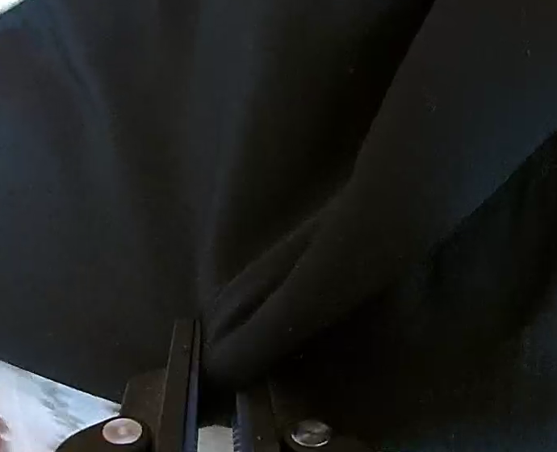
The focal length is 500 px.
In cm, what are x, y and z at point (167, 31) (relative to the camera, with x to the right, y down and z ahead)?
(-4.7, -8.5, 20.2)

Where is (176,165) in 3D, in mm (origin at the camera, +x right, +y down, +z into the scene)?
(-35, -21, 169)

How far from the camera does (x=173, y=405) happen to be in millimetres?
82

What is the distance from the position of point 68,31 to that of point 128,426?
0.229 m

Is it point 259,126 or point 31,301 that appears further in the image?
point 31,301

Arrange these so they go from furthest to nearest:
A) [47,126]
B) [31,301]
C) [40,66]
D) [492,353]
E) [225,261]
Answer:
[40,66] → [47,126] → [31,301] → [225,261] → [492,353]

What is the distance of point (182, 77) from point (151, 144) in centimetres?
3.1

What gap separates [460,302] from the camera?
12.0 centimetres

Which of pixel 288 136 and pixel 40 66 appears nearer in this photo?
pixel 288 136

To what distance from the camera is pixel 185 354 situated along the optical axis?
0.320ft

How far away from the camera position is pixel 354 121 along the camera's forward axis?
0.145 meters

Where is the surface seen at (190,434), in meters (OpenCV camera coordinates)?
(-0.014, 0.035, 0.076)

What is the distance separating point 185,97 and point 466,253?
0.116 m

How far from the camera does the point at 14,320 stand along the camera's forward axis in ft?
0.554

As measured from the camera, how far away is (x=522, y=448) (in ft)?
0.343

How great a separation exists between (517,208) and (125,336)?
0.121m

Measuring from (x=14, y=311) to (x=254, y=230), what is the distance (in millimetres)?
105

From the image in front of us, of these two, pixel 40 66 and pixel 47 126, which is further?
pixel 40 66

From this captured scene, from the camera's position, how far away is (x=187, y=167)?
0.545 ft

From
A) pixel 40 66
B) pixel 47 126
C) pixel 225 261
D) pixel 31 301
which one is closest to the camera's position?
pixel 225 261

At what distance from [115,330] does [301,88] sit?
0.096m

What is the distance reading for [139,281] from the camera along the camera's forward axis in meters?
0.154

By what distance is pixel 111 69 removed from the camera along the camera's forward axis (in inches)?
8.07
